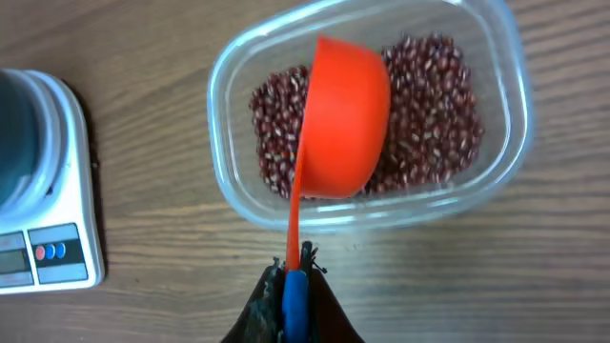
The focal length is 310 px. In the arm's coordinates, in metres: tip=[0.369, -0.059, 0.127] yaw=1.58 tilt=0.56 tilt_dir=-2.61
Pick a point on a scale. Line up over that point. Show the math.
Scale: pixel (57, 191)
Going straight down, the gripper lands at: (357, 227)
Error right in the picture: about -0.278 m
Error up in the picture: about 0.022 m
Picture right, in the arm's axes = (cos(yaw), sin(yaw)) = (cos(1.58), sin(1.58)) = (-0.009, 1.000)
Picture up, in the arm's axes = (-sin(yaw), cos(yaw)) = (-1.000, -0.009)
Move = error right * picture right + error up * picture up = -0.278 * (-0.009, 1.000) + 0.022 * (-1.000, -0.009) = (-0.019, -0.278) m
Goal = tip + move = (0.369, -0.059) + (-0.019, -0.278) = (0.350, -0.337) m
Length of the move = sqrt((-0.019)^2 + (-0.278)^2) = 0.279 m
Lined up before moving (within 0.02 m)? 0.279 >= 0.02, so no
